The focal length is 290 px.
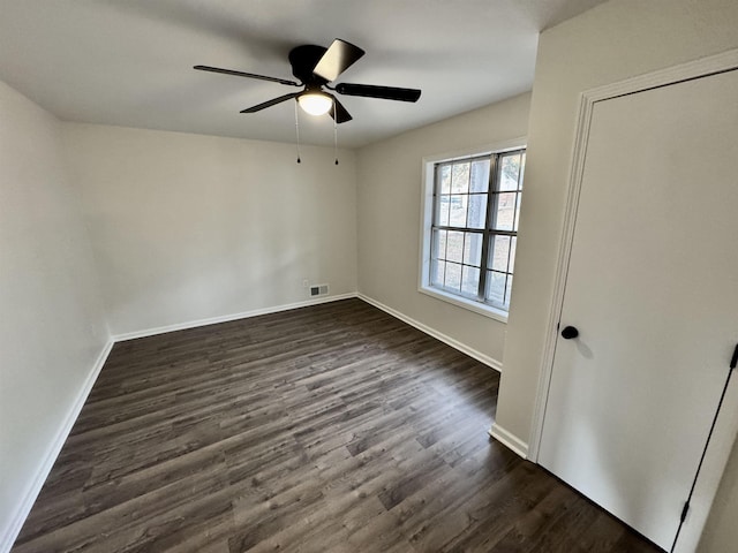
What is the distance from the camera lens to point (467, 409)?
7.63 ft

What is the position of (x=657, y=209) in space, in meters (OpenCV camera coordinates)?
(1.22, -0.28, 1.23)

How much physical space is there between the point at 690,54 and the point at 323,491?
102 inches

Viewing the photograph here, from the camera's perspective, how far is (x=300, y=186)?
4336 millimetres

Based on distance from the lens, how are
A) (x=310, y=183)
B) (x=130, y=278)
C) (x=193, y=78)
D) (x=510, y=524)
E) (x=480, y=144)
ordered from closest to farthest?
1. (x=510, y=524)
2. (x=193, y=78)
3. (x=480, y=144)
4. (x=130, y=278)
5. (x=310, y=183)

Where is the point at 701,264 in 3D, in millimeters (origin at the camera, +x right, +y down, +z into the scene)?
(1299, -47, 1146)

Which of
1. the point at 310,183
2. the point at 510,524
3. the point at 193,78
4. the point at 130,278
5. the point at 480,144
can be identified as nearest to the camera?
the point at 510,524

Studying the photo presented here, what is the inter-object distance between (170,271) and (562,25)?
4278mm

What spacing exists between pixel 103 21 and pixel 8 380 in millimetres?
1916

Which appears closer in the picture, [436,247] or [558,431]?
[558,431]

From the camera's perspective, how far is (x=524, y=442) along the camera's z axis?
74.6 inches

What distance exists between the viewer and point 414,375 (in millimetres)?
2785

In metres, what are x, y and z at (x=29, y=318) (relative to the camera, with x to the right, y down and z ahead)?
(-2.17, 0.27, 1.88)

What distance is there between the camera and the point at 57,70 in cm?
185

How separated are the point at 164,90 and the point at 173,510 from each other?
276 centimetres

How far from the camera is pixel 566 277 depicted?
157 cm

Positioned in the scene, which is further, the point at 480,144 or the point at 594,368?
the point at 480,144

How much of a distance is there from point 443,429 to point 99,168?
424 cm

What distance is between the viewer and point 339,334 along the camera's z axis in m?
3.65

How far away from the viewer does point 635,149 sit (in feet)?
4.17

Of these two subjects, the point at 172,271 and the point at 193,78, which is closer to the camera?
the point at 193,78

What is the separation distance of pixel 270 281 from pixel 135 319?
1657mm

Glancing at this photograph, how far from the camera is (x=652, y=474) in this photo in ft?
4.47
